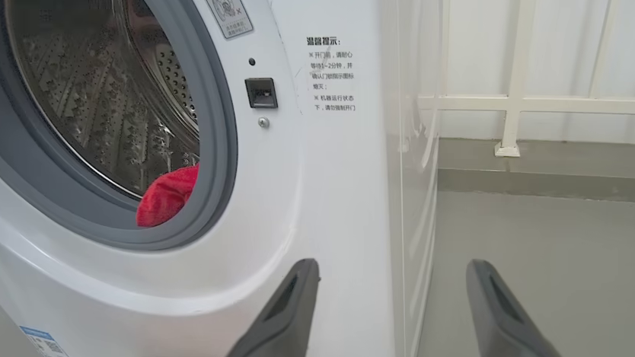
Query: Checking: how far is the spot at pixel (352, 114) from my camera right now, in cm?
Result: Depth: 26.6 centimeters.
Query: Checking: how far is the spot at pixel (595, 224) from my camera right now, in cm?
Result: Depth: 84.3 centimeters.
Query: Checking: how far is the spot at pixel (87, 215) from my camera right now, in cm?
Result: Depth: 46.9 centimeters.
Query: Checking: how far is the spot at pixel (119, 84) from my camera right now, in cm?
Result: Depth: 73.9 centimeters.
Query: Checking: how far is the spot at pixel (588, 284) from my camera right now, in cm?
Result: Depth: 66.4 centimeters.
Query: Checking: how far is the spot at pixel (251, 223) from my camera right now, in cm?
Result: Depth: 36.8 centimeters.
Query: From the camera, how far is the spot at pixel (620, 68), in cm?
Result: 101.1 centimeters from the camera.
